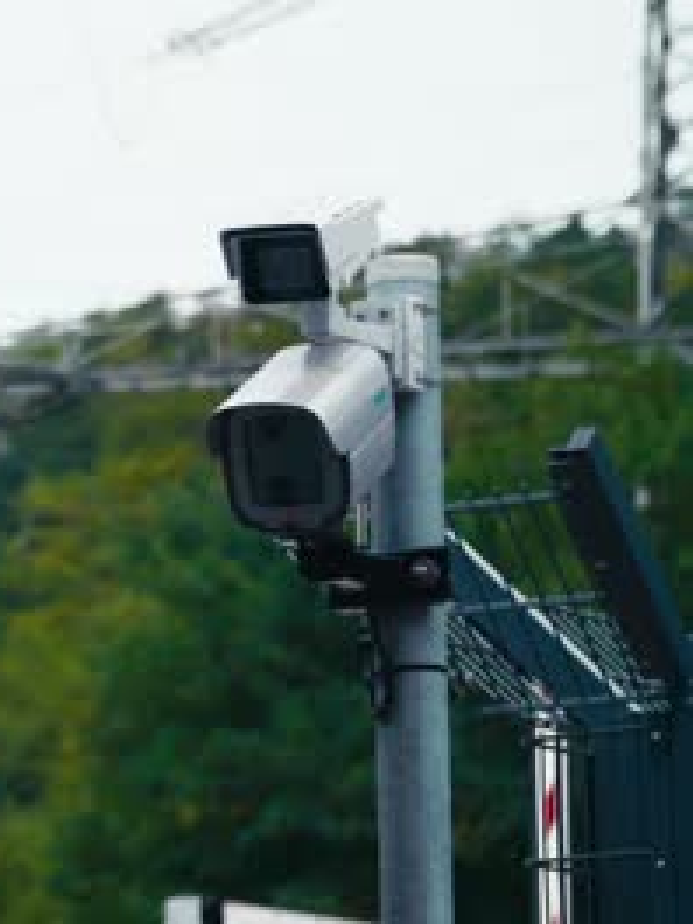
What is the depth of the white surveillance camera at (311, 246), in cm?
1349.7
